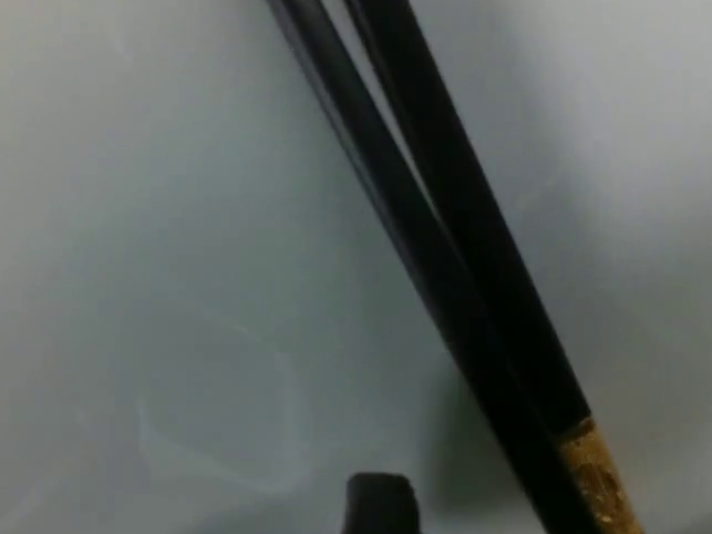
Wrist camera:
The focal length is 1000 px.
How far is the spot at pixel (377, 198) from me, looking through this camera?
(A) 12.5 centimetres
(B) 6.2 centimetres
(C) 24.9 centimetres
(A)
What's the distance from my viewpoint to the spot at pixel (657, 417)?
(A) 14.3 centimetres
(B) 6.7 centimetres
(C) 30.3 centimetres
(A)
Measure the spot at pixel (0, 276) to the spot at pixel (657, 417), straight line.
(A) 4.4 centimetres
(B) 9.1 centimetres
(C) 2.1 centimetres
(B)
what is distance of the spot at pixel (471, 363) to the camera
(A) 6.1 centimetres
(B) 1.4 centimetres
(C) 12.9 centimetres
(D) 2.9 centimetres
(C)
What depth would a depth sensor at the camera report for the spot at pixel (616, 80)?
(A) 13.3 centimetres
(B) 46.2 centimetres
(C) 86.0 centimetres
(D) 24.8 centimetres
(A)
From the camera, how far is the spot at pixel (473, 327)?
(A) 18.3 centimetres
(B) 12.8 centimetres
(B)
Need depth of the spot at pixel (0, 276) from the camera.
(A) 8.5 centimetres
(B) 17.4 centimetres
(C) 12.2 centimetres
(C)
